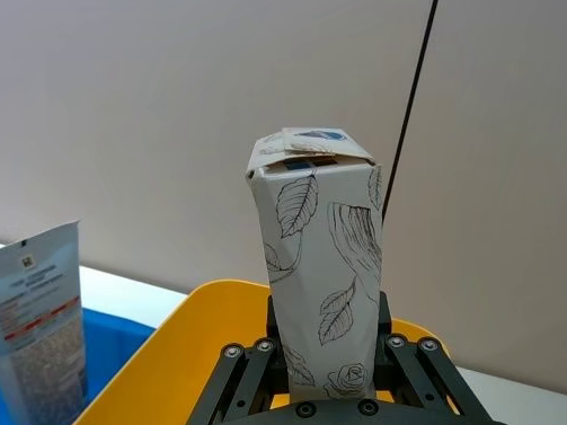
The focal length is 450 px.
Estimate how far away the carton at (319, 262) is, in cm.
12.2
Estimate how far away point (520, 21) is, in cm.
34.6
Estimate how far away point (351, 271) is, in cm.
12.1
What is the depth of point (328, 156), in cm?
11.1
